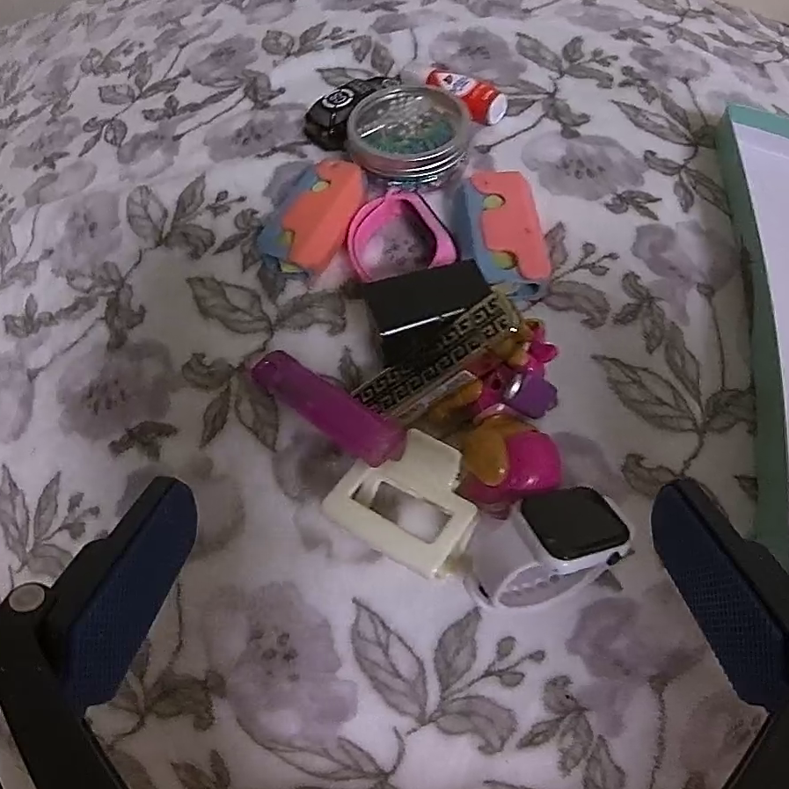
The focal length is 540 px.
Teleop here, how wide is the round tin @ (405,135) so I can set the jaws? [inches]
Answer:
I'd estimate 2.6 inches.
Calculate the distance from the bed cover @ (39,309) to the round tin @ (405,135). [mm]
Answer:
About 247 millimetres apart.
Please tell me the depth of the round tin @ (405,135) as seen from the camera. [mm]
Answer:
Estimated at 289 millimetres.
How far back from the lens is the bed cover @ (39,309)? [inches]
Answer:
10.8 inches or so.
